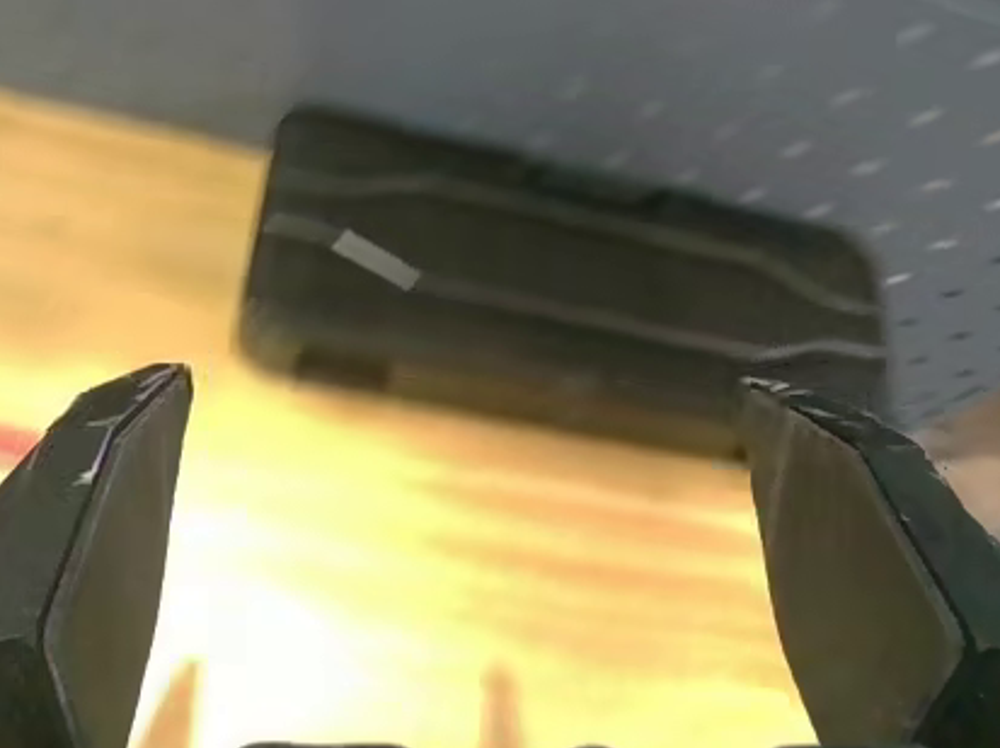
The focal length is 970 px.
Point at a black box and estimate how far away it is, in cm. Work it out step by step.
Location: (560, 282)
Endpoints: (258, 231), (884, 358)
Span in the image = √((884 − 258)² + (358 − 231)²) = 639 px
Physical span ≈ 19.4 cm
Depth = focal length × physical span / span in the image = 970 × 19.4 / 639 = 29.4 cm
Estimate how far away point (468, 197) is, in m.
0.29
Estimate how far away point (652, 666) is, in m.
0.27
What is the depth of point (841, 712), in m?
0.10
